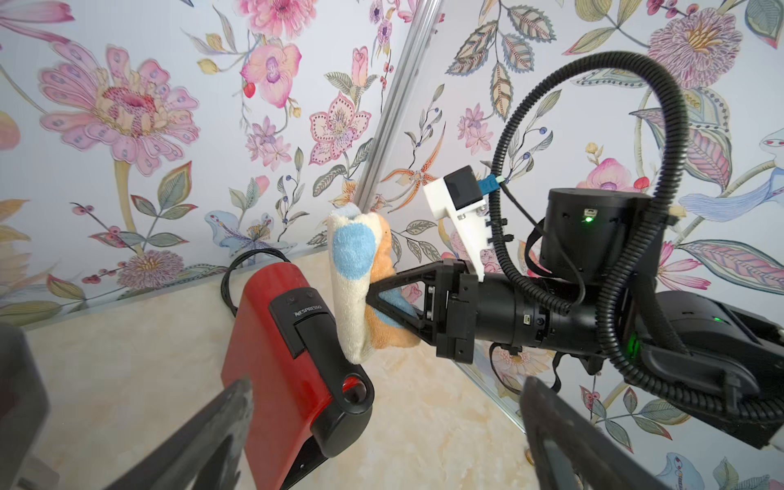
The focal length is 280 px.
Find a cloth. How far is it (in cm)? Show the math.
Pixel: (357, 233)
Edges: (344, 206), (381, 348)
Apparent size = sqrt((381 - 344)**2 + (348 - 206)**2) = 147 px
Actual size ~ 12.6 cm
Distance = focal length * actual size / apparent size = 280 * 12.6 / 147 = 24.0 cm
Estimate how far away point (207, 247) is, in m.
0.53
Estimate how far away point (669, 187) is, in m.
0.17
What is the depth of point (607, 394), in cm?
51.2
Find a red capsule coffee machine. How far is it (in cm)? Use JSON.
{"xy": [311, 390], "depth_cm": 25.6}
